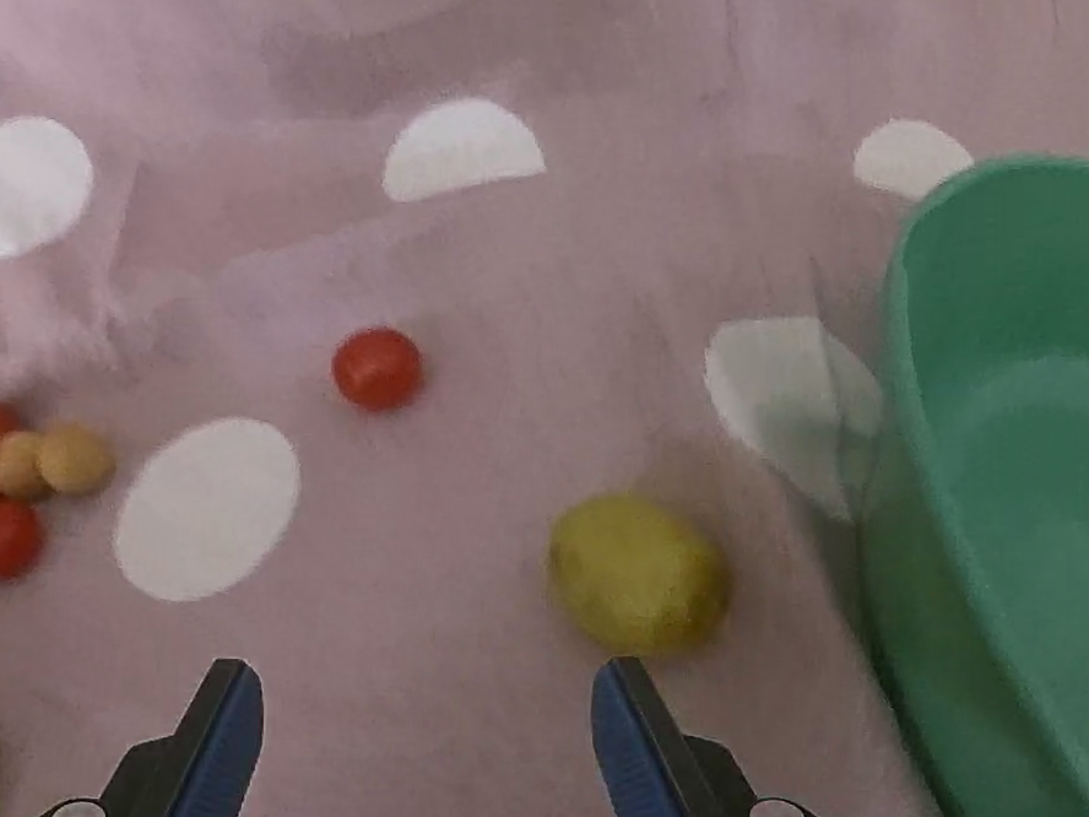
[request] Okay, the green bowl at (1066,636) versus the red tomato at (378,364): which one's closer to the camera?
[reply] The green bowl
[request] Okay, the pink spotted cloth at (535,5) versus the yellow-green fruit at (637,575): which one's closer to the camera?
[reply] The yellow-green fruit
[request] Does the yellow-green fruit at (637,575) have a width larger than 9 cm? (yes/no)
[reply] No
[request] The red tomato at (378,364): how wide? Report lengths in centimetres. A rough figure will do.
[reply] 3 cm
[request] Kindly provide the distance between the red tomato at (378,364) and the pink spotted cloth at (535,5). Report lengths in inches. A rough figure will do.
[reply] 7 in
